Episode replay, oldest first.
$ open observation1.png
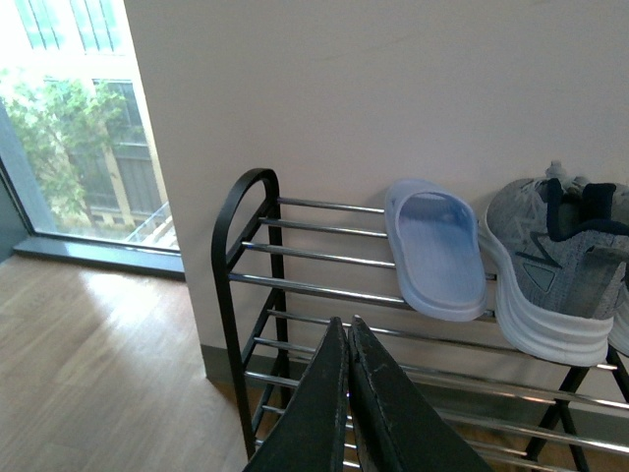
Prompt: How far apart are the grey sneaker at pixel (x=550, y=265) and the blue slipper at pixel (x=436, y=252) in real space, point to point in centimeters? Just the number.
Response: 12.7

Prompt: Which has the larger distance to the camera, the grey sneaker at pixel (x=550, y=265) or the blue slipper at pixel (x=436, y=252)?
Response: blue slipper

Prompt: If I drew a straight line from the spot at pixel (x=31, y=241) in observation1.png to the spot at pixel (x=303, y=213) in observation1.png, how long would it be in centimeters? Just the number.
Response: 134.7

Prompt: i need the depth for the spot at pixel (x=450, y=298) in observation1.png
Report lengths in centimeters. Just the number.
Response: 34.3

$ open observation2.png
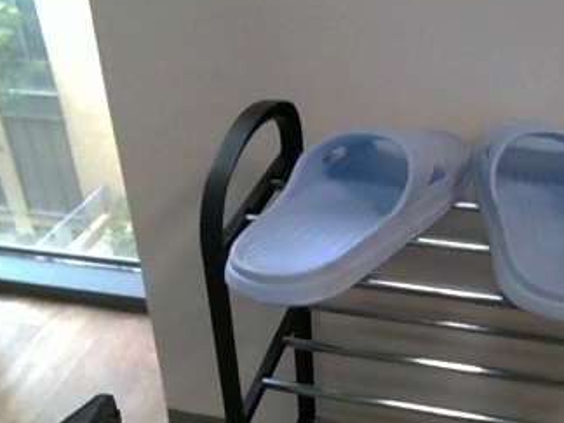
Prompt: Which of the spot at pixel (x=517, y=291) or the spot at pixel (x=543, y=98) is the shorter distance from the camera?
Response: spot at pixel (x=517, y=291)

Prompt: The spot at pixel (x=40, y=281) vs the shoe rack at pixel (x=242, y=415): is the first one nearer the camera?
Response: no

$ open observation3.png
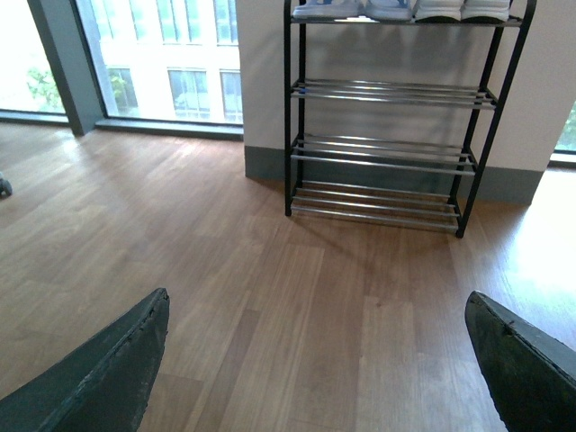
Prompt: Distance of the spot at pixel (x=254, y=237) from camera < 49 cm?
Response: no

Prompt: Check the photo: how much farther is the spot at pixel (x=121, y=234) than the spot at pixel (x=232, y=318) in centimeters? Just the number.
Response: 27.0

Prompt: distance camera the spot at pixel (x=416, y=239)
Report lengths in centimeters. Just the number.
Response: 100.2

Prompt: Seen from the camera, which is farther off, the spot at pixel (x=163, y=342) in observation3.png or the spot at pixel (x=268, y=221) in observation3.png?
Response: spot at pixel (x=268, y=221) in observation3.png

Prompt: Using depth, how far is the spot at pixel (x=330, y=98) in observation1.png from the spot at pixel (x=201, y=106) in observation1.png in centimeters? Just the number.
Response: 18.1

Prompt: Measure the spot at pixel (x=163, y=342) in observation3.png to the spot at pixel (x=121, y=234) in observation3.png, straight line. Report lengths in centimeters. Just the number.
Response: 106.4

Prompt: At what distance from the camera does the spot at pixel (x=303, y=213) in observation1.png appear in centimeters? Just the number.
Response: 57.7

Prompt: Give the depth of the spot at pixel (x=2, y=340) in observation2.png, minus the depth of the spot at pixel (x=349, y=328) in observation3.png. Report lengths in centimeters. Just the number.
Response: 55.0

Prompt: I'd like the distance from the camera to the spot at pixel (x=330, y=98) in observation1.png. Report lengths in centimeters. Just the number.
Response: 48.8

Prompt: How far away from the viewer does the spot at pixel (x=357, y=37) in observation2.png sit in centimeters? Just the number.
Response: 53.2

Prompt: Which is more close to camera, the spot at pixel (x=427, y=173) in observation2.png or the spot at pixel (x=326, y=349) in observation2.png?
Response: spot at pixel (x=427, y=173) in observation2.png

